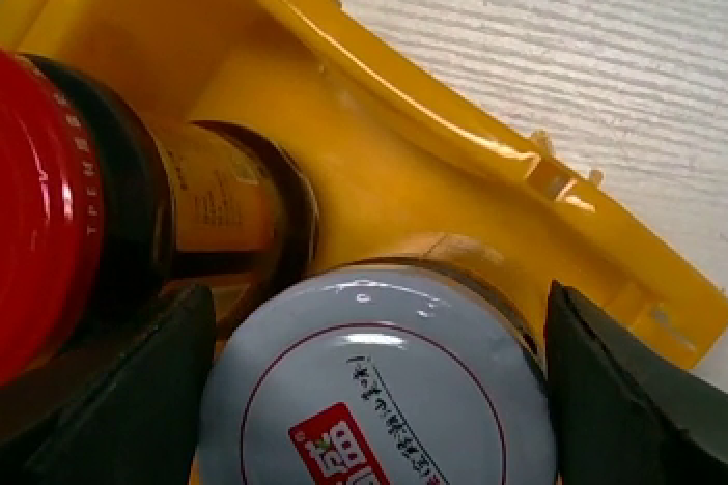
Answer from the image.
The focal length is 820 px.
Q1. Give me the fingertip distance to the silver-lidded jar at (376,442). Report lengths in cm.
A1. 3.2 cm

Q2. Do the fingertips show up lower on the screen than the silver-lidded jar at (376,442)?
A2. no

